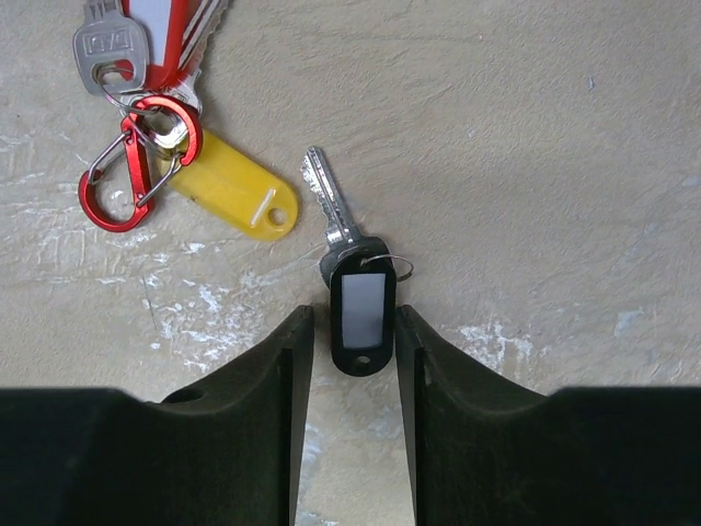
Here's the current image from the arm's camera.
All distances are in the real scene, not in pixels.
<question>Checking: how far is the spot at pixel column 261, row 299 from the spot at pixel column 113, row 135? Roughly is fine.</question>
<answer>Approx. 7cm</answer>
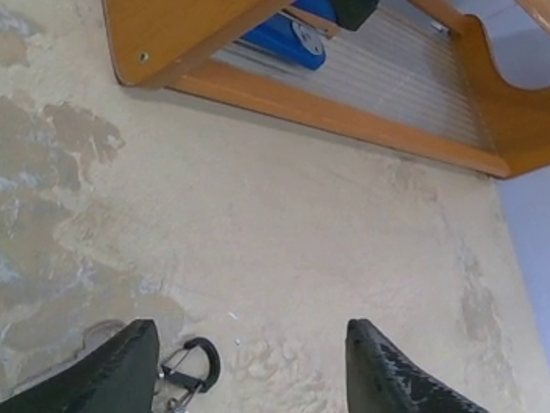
<question>Checking: how far is the spot at pixel column 514, row 99 from the spot at pixel column 103, row 110? Roughly is fine.</question>
<answer>Approx. 50cm</answer>
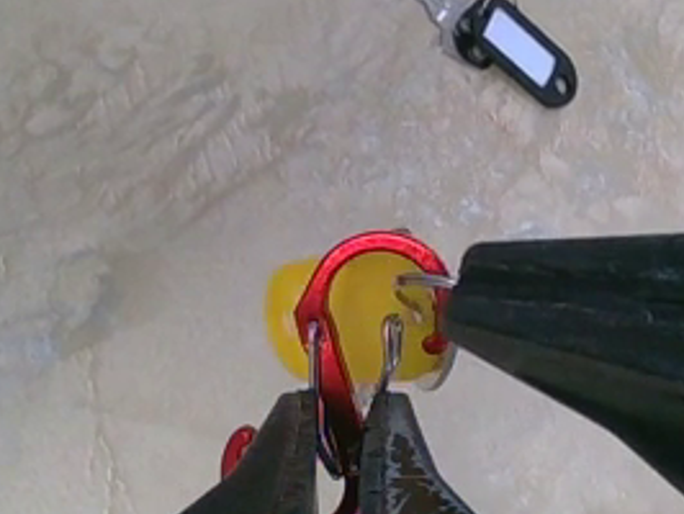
<question>Checking: how far is the spot at pixel column 430, row 358 from the spot at pixel column 50, row 104? Roughly is fine.</question>
<answer>Approx. 18cm</answer>
